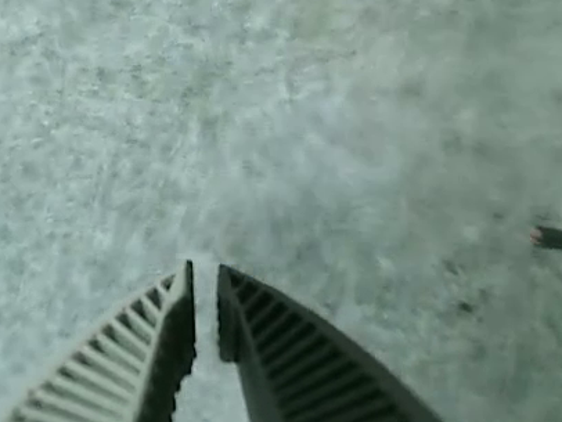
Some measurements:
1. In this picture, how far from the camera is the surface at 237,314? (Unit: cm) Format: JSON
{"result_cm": 11.5}
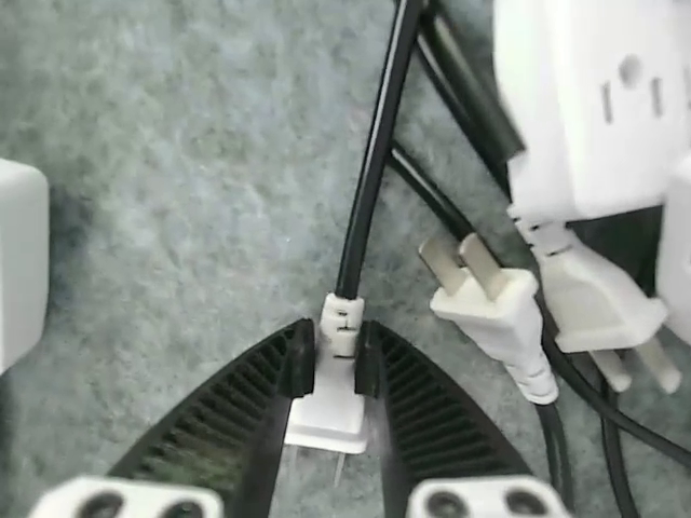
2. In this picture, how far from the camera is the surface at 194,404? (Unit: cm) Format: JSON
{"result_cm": 9.3}
